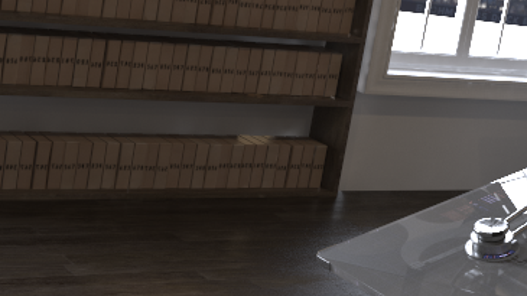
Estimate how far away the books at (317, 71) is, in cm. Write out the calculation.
Endpoints: (319, 52), (316, 95)
True size: about 21.7 cm
Size in pixels = sqrt((319 - 316)^2 + (95 - 52)^2) = 43 px
Focal length: about 1280 px
Depth = focal length * true size / size in pixels = 1280 * 21.7 / 43 = 646.0 cm
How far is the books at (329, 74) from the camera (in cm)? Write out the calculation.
Endpoints: (330, 51), (322, 96)
True size: about 23.2 cm
Size in pixels = sqrt((330 - 322)^2 + (96 - 51)^2) = 46 px
Depth = focal length * true size / size in pixels = 1280 * 23.2 / 46 = 645.6 cm
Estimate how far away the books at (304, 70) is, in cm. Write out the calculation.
Endpoints: (308, 51), (301, 95)
True size: about 22.6 cm
Size in pixels = sqrt((308 - 301)^2 + (95 - 51)^2) = 45 px
Depth = focal length * true size / size in pixels = 1280 * 22.6 / 45 = 642.8 cm
